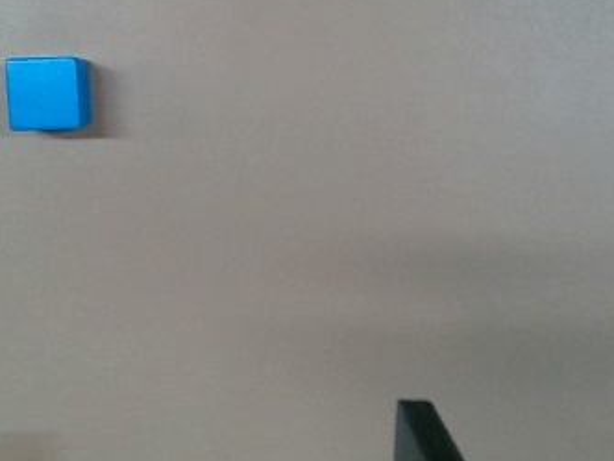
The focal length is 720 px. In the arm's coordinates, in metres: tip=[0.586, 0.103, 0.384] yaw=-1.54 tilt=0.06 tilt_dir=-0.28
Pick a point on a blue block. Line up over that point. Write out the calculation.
Blue block: pixel (47, 89)
Going straight down, the gripper lands at: (211, 205)
Error right in the image ≈ -0.111 m
Error up in the image ≈ 0.087 m
Image right, in the arm's axes = (cos(yaw), sin(yaw)) = (cos(-1.54), sin(-1.54)) = (0.031, -1.000)
Image up, in the arm's axes = (-sin(yaw), cos(yaw)) = (1.000, 0.031)
Move = error right × image right + error up × image up = -0.111 × (0.031, -1.000) + 0.087 × (1.000, 0.031) = (0.084, 0.114) m
Target = tip + move = (0.586, 0.103) + (0.084, 0.114) = (0.670, 0.217) m
Distance to move = √(0.084² + 0.114²) = 0.142 m
Lined up before moving (within 0.02 m)? 0.142 ≥ 0.02, so no
